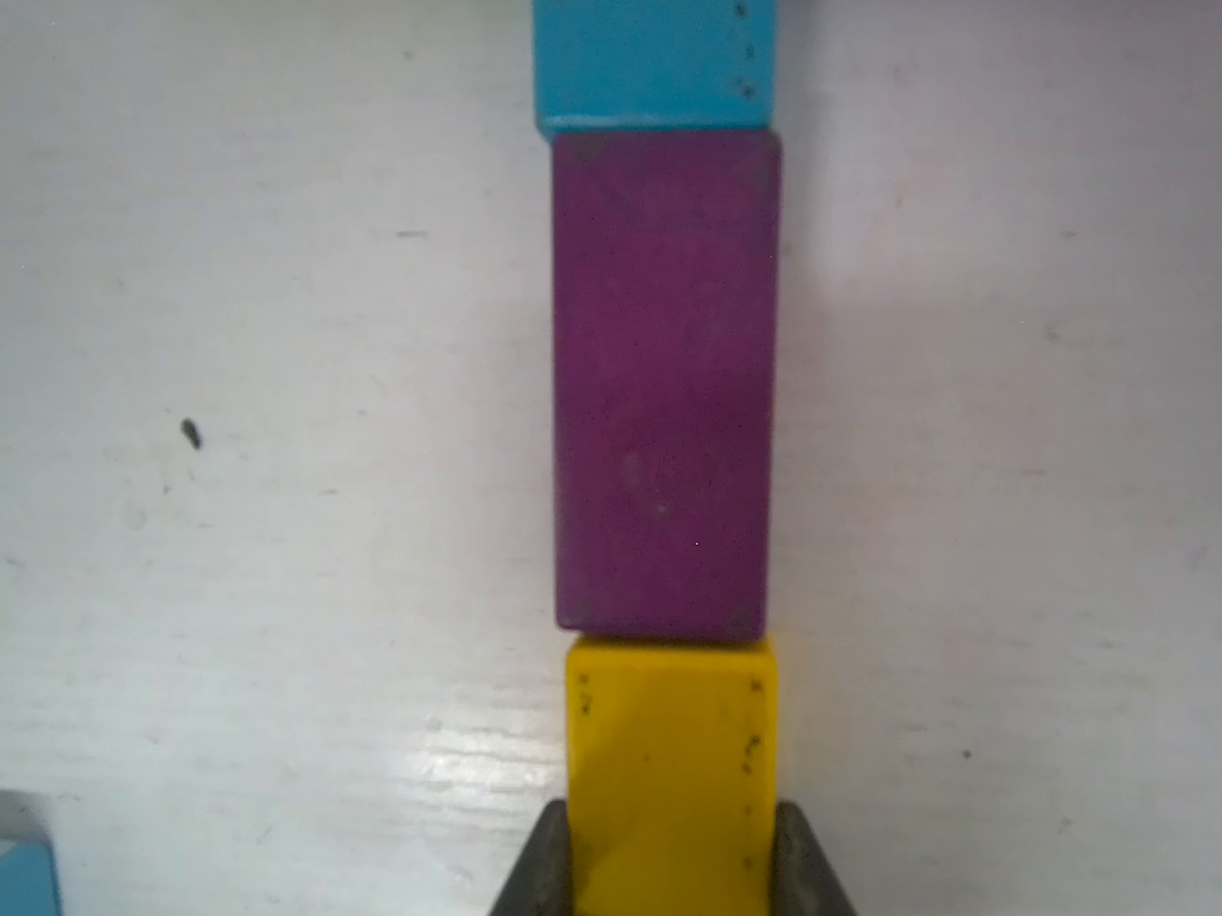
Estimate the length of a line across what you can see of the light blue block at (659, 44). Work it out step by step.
Actual span ≈ 2.9 cm
Edges: (534, 44), (775, 44)
Span in pixels = 775 - 534 = 241 px
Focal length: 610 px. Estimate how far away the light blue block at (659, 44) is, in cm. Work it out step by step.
Depth = focal length * actual span / span in pixels = 610 * 2.9 / 241 = 7.3 cm
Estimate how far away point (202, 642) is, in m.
0.101
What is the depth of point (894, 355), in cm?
8.8
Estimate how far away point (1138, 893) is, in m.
0.094
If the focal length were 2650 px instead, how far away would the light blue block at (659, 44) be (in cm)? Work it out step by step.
Depth = focal length * actual span / span in pixels = 2650 * 2.9 / 241 = 31.9 cm
